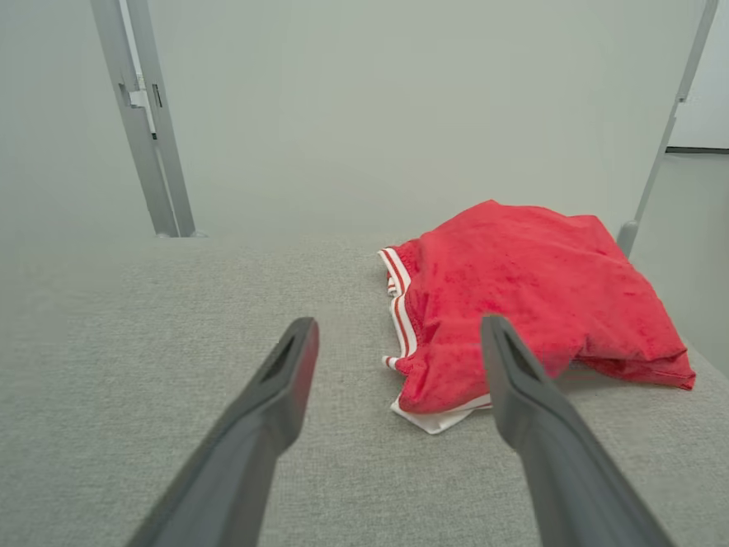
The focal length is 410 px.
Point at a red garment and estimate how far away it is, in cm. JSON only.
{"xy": [525, 262], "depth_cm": 28.2}
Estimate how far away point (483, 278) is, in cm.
28.6
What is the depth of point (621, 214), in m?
0.928
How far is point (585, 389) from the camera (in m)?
0.277
